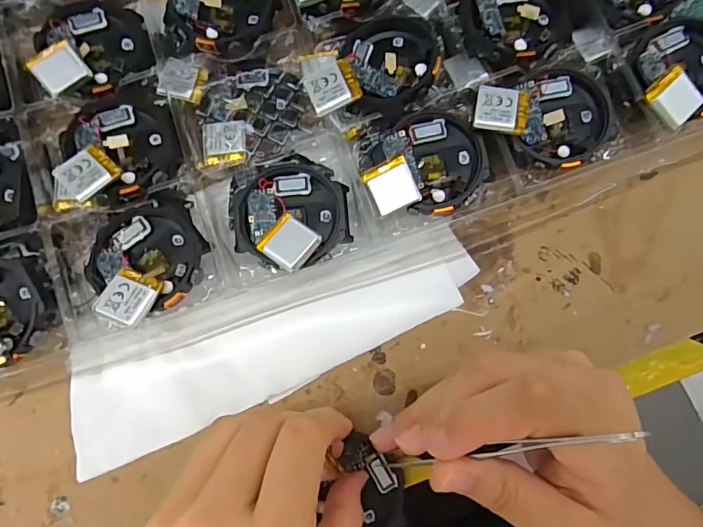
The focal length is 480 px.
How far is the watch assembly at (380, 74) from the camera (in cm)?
22.8
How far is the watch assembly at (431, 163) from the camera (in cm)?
22.3
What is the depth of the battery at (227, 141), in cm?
23.8
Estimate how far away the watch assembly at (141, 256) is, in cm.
21.9
